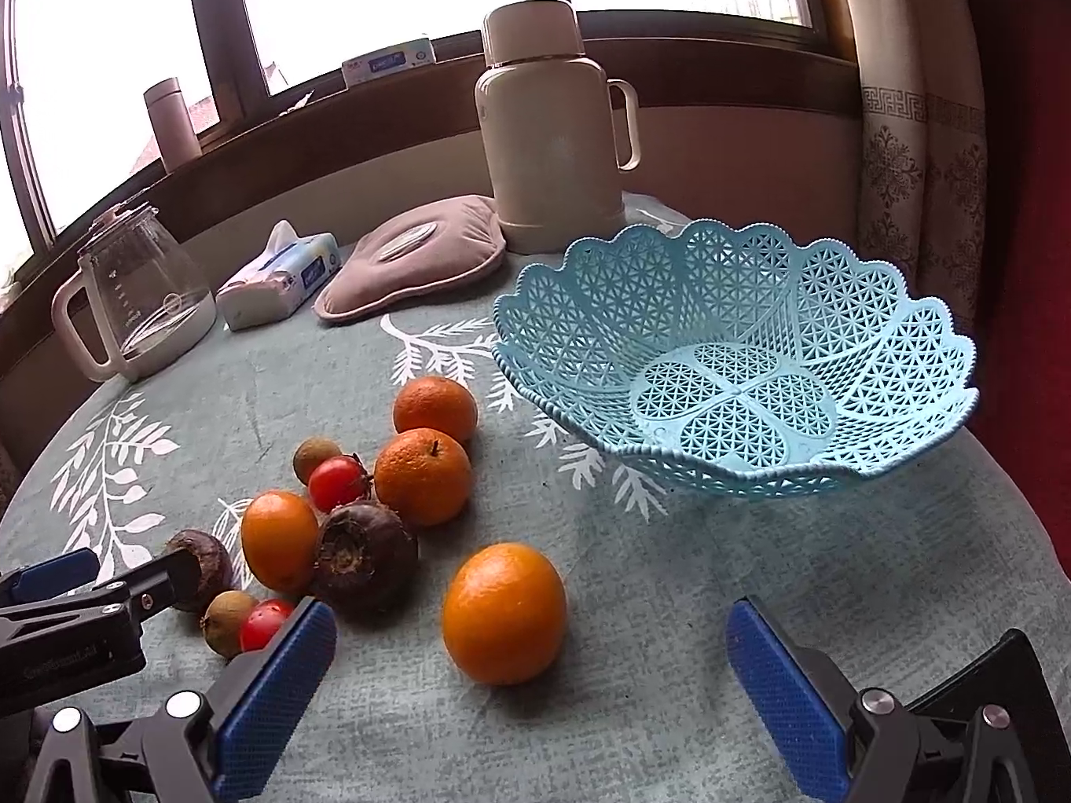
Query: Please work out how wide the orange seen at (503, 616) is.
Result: 3.6 centimeters.
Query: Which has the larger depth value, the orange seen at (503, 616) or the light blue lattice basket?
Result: The light blue lattice basket.
